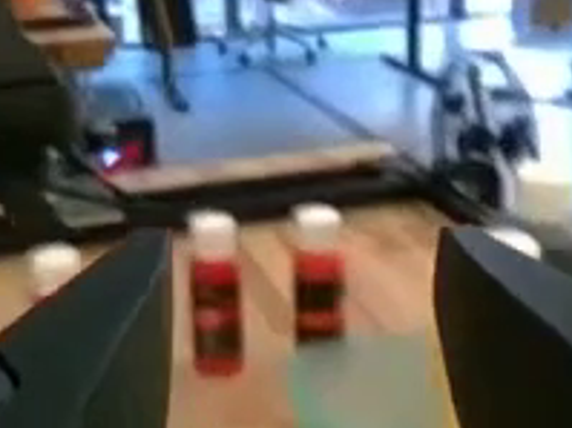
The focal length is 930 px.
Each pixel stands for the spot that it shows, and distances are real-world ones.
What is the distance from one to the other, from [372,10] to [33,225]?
4407mm

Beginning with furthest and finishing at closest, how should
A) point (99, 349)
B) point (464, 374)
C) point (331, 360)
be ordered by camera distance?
point (331, 360) → point (464, 374) → point (99, 349)

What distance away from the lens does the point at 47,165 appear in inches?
31.30

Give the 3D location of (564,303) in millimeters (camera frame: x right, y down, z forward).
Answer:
(25, 8, 87)

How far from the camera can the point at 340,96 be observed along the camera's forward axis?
430.4 centimetres

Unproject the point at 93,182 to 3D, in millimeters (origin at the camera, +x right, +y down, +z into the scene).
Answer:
(-172, -29, 829)

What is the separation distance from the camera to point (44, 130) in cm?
75.6

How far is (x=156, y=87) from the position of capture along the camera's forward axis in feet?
14.758

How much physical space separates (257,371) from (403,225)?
0.266 m

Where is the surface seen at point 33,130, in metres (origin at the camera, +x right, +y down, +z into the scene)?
(-0.207, -0.069, 0.752)

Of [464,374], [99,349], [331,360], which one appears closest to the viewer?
[99,349]

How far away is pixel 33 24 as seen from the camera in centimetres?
186.6

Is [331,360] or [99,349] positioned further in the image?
[331,360]

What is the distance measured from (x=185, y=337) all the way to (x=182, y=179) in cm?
29.1

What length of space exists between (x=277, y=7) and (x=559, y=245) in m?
4.619

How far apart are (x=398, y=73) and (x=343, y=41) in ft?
1.505

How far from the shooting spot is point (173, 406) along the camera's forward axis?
568mm

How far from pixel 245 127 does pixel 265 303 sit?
10.397 ft

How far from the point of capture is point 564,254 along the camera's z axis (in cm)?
43.8

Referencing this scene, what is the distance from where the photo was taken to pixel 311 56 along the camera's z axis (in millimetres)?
5086

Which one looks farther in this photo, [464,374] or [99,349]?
[464,374]

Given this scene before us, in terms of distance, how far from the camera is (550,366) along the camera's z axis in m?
0.083
